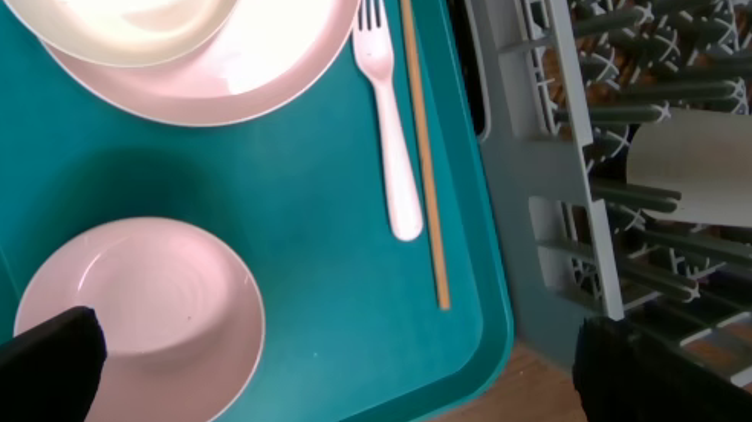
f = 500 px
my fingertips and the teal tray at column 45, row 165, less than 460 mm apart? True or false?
True
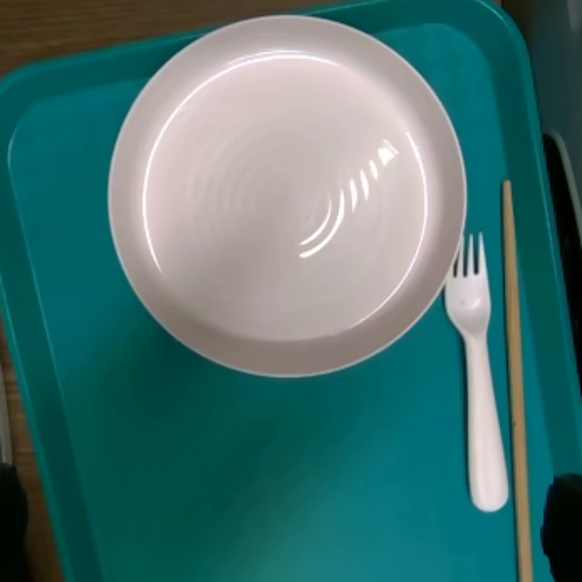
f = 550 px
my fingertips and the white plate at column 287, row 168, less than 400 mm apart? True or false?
True
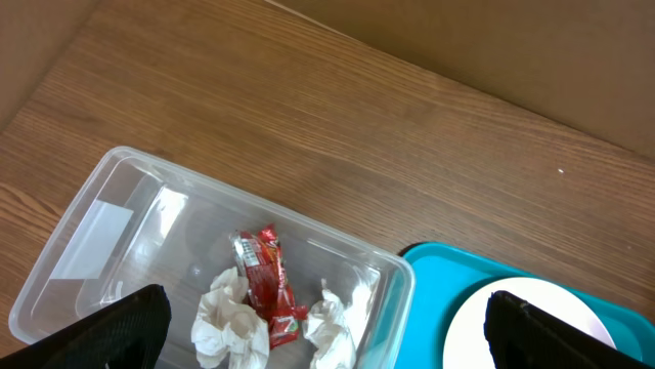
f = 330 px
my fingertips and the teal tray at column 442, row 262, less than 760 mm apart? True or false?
True
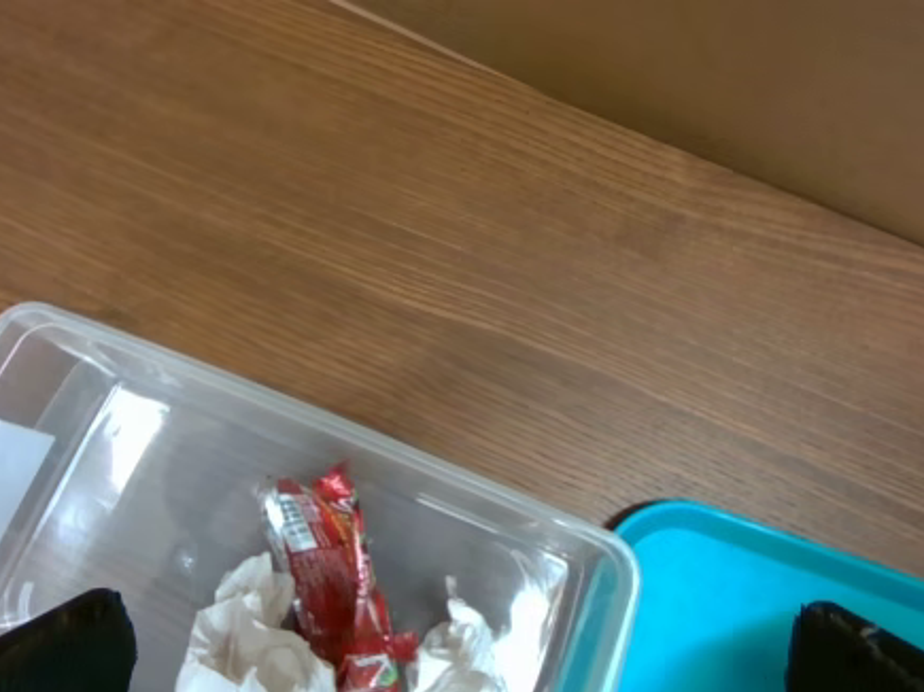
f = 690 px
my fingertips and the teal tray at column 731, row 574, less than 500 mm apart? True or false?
True
